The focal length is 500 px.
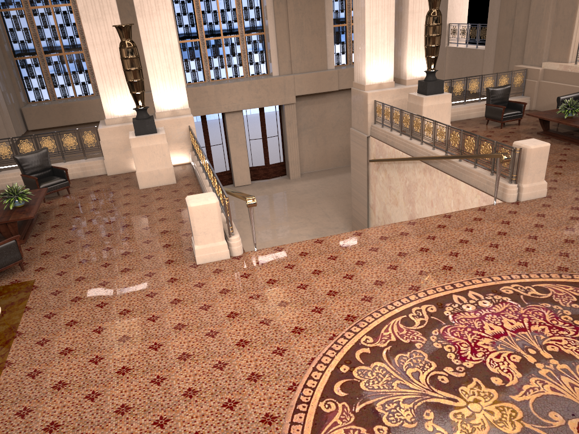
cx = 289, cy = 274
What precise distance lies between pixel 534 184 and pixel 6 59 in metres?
15.2

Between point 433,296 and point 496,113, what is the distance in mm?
7730

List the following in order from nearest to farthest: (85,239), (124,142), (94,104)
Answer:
(85,239) < (124,142) < (94,104)

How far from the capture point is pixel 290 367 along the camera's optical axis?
450cm

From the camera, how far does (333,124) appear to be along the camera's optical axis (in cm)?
1894

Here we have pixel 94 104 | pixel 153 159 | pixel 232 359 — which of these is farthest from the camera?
pixel 94 104

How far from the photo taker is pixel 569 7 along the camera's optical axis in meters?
11.5

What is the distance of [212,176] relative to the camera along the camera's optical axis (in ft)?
25.1

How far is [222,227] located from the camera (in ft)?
21.0

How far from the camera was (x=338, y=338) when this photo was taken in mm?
4838

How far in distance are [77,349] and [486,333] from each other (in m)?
4.02

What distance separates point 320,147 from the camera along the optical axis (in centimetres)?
1921

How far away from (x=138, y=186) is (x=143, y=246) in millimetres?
2939

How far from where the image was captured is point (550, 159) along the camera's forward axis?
909 cm

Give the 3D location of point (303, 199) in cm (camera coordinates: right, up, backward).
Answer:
(47, 254, -1688)

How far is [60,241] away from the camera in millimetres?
7534

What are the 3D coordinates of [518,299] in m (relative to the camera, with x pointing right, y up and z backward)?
(2.39, -0.26, -5.19)

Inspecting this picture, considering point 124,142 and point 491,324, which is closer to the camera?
point 491,324

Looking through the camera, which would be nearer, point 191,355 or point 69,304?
point 191,355

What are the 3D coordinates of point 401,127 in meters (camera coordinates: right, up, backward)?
(2.33, 3.05, -10.39)

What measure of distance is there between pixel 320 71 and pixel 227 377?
1533 cm

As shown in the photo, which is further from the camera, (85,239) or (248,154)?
(248,154)

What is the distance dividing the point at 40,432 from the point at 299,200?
1348 cm
